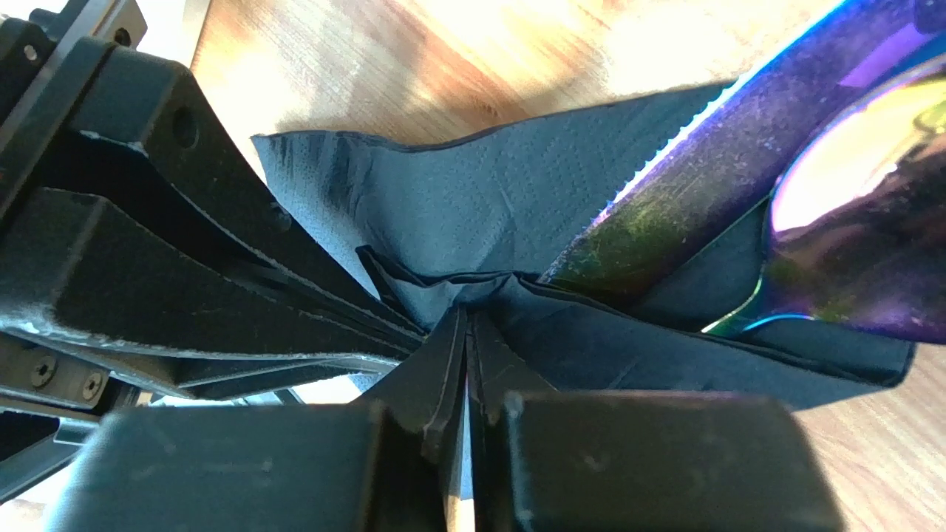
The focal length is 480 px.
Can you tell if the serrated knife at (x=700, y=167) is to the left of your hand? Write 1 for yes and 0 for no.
0
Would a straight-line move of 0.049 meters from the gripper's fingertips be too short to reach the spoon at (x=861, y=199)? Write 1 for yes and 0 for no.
1
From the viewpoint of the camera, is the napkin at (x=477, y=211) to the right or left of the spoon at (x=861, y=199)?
left
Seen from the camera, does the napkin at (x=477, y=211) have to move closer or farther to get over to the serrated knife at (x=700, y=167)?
closer
